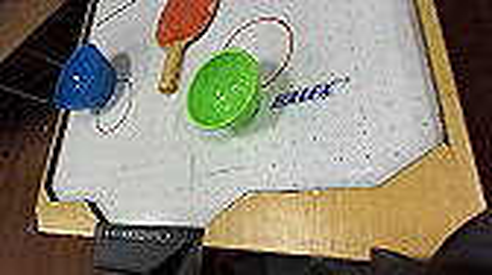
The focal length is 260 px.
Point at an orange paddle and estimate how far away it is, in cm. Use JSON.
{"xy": [185, 27], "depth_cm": 49.9}
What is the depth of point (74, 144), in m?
0.621
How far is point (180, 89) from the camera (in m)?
0.469
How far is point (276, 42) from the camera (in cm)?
37.6
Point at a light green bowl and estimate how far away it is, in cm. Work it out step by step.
Position in the image: (226, 89)
Endpoints: (224, 51), (224, 127)
Size in pixels = 127 − 51 = 76 px
Real size ≈ 10.4 cm
Depth = focal length × real size ÷ size in pixels = 260 × 10.4 ÷ 76 = 35.6 cm
